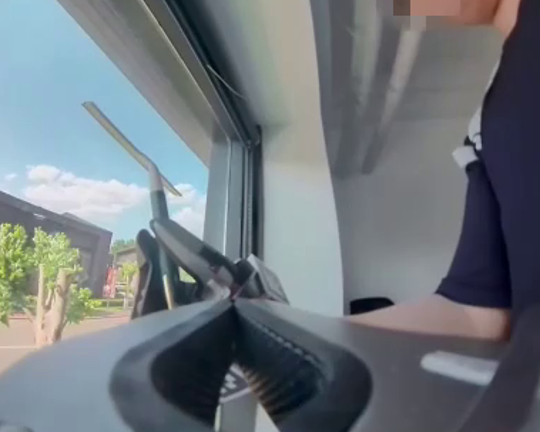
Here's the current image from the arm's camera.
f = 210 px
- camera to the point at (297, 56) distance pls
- approximately 22.3 in
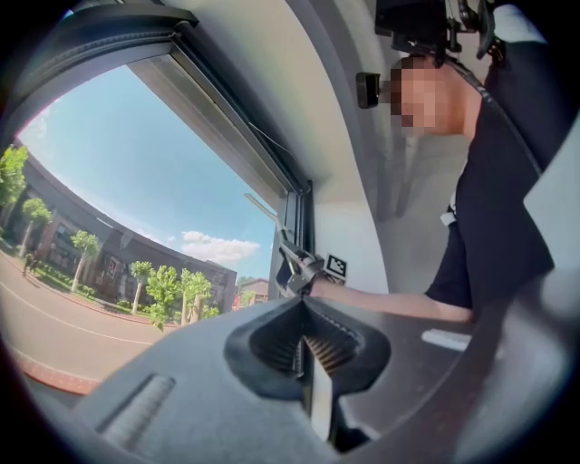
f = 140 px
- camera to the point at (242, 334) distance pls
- approximately 2.1 in
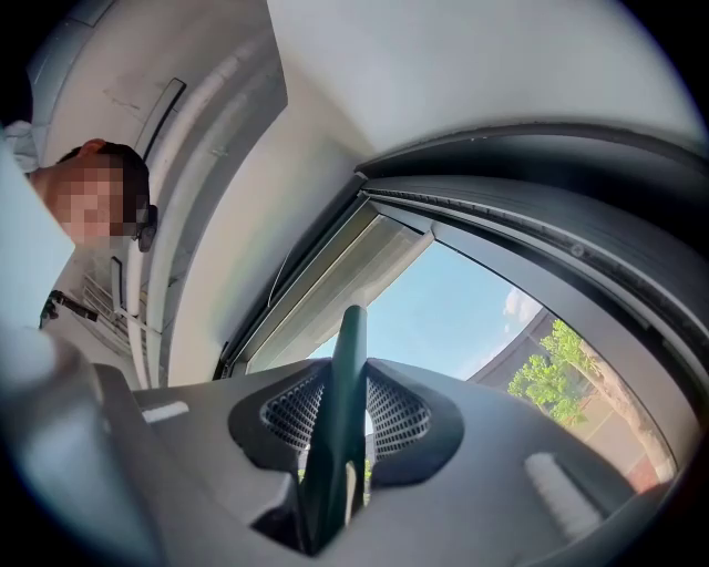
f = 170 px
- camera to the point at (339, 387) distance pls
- approximately 3.6 in
